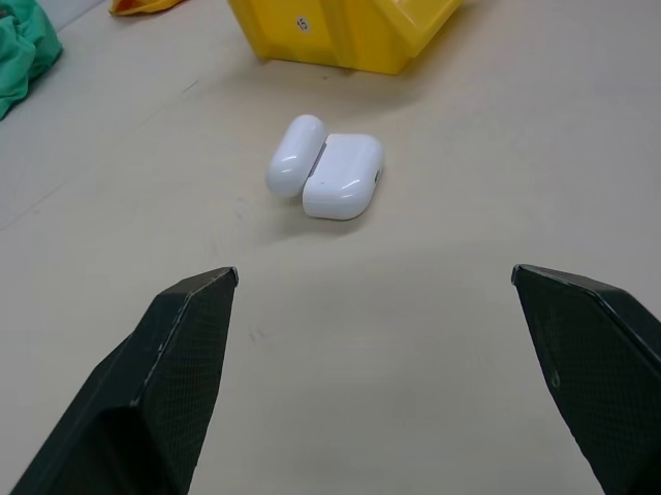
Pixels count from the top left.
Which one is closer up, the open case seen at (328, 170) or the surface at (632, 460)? The surface at (632, 460)
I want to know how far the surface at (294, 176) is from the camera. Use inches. 8.4 in
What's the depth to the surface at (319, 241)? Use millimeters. 220 mm
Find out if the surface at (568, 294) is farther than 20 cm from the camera No
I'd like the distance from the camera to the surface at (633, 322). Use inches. 2.6 in
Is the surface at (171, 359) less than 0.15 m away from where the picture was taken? Yes
